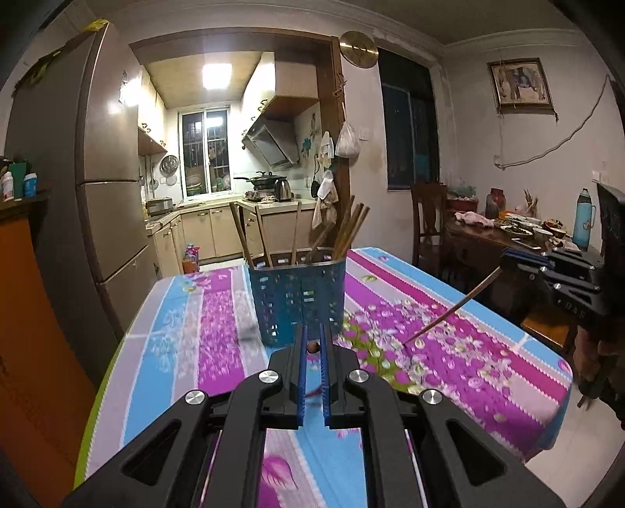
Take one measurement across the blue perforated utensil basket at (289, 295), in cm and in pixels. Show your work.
Physical size: about 14.1 cm
Opposite edges: (254, 303), (343, 288)
Size in pixels = sqrt((343 - 254)^2 + (303 - 288)^2) = 90 px
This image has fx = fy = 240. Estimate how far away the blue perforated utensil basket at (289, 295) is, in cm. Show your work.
Distance from the camera = focal length * physical size / size in pixels = 240 * 14.1 / 90 = 37.6 cm
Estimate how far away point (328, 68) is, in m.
1.310
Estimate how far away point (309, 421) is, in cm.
24.6
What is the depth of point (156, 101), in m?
1.807
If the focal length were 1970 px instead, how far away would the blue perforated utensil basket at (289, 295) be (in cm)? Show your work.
Distance from the camera = focal length * physical size / size in pixels = 1970 * 14.1 / 90 = 308.6 cm
